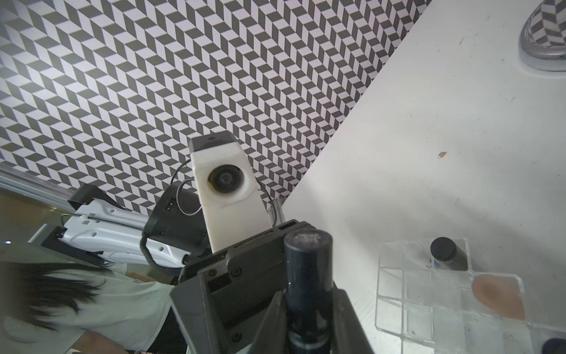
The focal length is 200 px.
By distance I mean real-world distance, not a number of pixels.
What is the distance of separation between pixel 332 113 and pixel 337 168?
0.208 metres

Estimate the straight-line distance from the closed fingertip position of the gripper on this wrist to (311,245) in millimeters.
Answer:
37

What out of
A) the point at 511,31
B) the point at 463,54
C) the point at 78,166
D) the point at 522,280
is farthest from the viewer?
the point at 78,166

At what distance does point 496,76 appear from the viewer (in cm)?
28.2

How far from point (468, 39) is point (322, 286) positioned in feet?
1.612

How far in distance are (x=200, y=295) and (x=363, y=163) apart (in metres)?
0.363

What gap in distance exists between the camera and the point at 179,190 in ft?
0.671

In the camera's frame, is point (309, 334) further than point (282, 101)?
No

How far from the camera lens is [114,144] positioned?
48.3 cm

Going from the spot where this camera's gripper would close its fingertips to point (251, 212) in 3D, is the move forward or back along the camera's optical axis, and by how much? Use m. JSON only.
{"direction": "forward", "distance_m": 0.056}

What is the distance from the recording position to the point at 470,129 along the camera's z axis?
274 mm

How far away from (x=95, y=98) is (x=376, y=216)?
2.059 feet

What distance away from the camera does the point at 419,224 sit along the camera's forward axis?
0.268 metres

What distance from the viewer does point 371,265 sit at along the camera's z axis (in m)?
0.292

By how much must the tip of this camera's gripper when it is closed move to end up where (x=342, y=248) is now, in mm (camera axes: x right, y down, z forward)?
(72, 51, 251)

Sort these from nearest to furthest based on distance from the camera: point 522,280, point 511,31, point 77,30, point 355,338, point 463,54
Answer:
point 355,338 < point 522,280 < point 511,31 < point 463,54 < point 77,30

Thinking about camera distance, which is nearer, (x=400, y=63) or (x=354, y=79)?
(x=400, y=63)

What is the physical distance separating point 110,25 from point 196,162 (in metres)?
0.504

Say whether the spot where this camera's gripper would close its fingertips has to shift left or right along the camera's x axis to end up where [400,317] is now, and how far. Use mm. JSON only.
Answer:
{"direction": "right", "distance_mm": 115}

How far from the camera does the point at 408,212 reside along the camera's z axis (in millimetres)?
287

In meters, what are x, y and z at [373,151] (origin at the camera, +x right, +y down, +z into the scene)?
(0.151, -0.065, 0.402)

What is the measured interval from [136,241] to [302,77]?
0.489 m

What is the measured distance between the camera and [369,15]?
20.09 inches

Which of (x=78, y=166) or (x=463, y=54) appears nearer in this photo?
(x=463, y=54)

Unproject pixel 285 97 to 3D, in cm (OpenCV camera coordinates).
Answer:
(-3.6, -22.6, 54.0)

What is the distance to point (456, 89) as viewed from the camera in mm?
321

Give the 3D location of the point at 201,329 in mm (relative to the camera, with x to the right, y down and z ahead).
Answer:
(-49, 68, 99)
